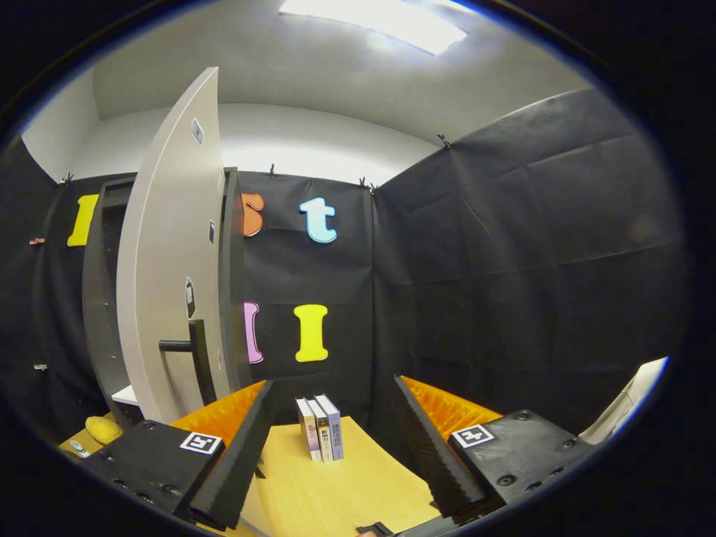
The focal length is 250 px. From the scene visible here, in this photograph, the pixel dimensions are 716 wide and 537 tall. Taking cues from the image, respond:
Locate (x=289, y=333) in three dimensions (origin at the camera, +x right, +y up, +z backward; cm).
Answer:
(-30.6, -33.9, -101.2)

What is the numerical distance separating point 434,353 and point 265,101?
209.6cm

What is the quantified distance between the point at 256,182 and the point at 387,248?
80.1 centimetres

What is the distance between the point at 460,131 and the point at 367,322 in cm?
204.2

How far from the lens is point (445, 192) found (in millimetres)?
905

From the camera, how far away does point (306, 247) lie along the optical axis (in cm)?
113.4

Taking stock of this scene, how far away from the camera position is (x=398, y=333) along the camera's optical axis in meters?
1.102

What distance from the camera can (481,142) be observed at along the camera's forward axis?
2.333 feet

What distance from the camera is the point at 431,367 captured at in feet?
2.932

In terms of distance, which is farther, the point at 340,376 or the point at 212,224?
the point at 340,376

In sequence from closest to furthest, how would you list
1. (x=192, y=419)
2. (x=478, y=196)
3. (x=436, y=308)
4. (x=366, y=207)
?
(x=192, y=419), (x=478, y=196), (x=436, y=308), (x=366, y=207)

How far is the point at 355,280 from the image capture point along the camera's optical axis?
1223 millimetres

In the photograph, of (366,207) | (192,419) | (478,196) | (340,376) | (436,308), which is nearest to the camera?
(192,419)

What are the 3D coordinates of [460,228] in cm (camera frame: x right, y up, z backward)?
(39.5, 17.2, -84.2)

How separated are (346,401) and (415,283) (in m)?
0.769

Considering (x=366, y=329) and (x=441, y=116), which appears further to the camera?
(x=441, y=116)

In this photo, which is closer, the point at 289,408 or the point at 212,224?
the point at 212,224

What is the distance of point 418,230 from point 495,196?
1.413 feet

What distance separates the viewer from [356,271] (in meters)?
1.238

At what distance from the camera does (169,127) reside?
11.9cm

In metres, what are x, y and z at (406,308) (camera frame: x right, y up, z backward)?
(0.230, -0.211, -1.094)

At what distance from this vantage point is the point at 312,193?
1225mm

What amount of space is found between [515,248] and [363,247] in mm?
809
